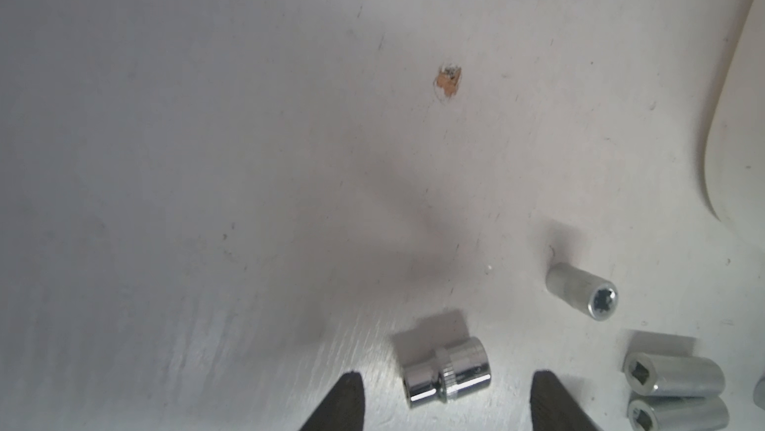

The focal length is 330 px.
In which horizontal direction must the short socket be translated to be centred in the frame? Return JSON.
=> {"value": "left"}
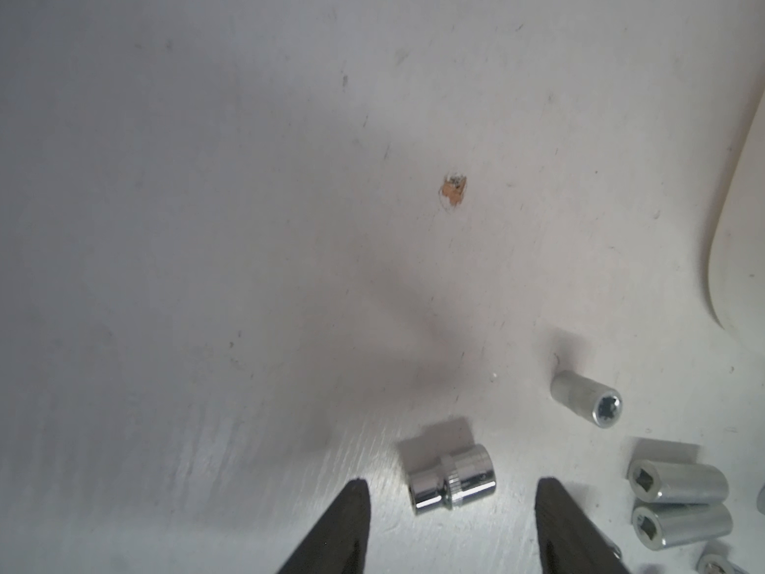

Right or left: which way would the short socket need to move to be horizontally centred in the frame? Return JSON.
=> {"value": "left"}
